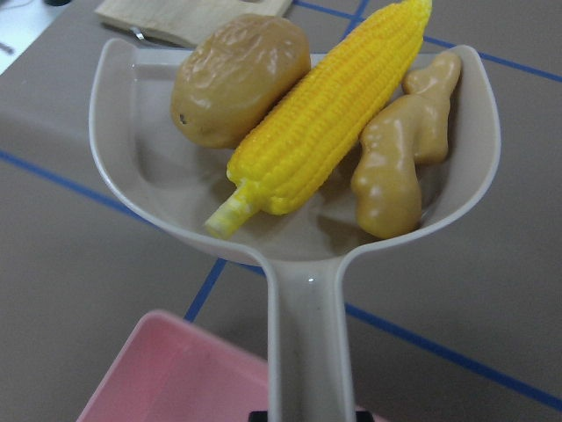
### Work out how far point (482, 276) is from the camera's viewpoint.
About 38.8 cm.

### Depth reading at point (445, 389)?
About 34.4 cm.

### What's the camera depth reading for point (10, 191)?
About 44.4 cm.

